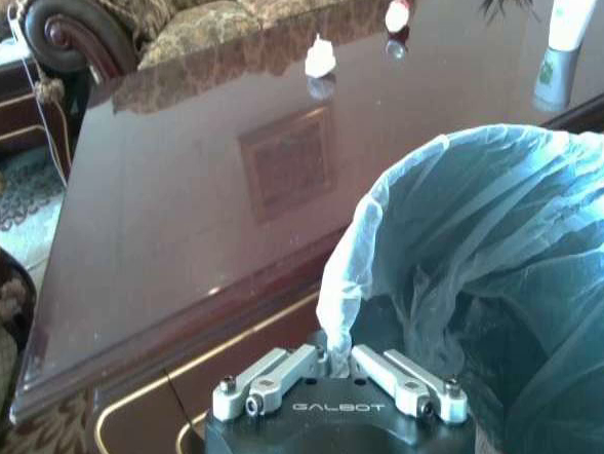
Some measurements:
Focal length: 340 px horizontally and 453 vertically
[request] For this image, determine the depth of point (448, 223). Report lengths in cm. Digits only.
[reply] 26.7
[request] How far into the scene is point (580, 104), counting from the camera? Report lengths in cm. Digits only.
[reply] 57.2
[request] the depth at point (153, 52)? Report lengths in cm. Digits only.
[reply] 137.5
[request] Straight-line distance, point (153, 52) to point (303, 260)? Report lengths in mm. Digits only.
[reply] 1240
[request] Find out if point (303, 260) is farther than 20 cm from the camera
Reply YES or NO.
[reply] YES.
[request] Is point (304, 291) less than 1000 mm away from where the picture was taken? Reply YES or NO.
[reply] YES.
